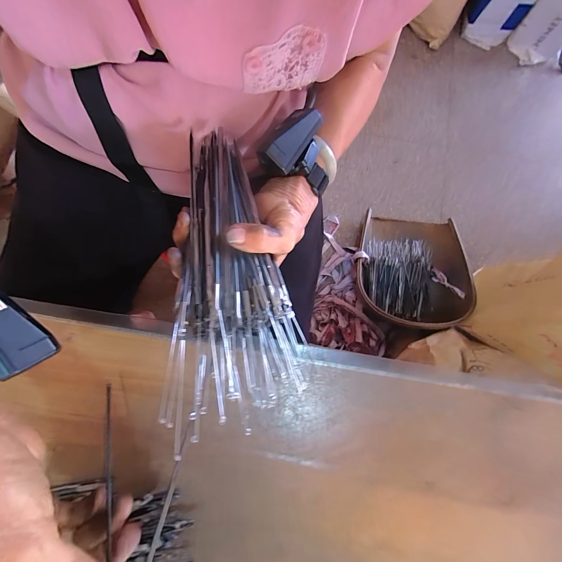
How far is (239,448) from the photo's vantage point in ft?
0.833

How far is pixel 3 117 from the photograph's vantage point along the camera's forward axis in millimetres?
408

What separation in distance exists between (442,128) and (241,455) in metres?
1.185

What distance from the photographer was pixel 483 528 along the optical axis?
9.40 inches

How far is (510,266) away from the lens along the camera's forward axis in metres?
0.787

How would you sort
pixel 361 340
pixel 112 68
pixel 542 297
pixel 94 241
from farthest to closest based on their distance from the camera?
pixel 361 340 → pixel 542 297 → pixel 94 241 → pixel 112 68

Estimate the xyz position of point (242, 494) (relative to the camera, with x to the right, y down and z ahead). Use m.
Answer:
(-0.035, 0.194, 0.248)

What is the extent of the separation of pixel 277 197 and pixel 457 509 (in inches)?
13.18

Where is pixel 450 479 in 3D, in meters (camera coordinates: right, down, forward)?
(0.154, 0.180, 0.249)

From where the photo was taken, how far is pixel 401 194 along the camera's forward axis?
37.47 inches

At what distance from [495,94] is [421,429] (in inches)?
51.15

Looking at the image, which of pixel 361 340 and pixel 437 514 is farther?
pixel 361 340

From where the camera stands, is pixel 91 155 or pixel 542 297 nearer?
pixel 91 155

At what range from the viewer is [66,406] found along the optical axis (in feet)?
0.857

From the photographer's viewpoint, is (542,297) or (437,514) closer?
(437,514)

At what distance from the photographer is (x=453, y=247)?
86.6cm

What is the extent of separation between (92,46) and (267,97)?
0.485ft

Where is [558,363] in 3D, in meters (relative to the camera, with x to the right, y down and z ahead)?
(0.557, 0.167, 0.551)

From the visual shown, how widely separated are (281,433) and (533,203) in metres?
1.226

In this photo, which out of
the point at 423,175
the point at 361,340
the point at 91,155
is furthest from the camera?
the point at 423,175

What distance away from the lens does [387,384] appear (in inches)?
10.36

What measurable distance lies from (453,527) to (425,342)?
0.522 metres

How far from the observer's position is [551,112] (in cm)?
104.7
